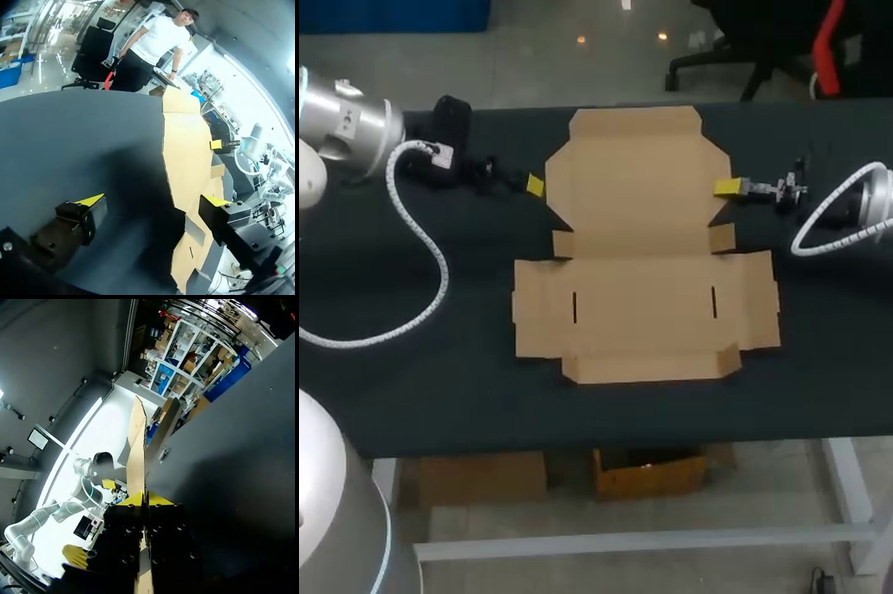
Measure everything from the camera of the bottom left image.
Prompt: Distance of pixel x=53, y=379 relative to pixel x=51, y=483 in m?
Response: 2.65 m.

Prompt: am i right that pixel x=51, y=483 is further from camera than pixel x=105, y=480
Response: Yes.

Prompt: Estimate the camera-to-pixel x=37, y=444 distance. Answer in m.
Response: 1.24 m.

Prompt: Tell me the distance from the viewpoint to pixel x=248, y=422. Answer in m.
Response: 0.19 m.

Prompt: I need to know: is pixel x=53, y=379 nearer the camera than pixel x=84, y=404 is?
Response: Yes.

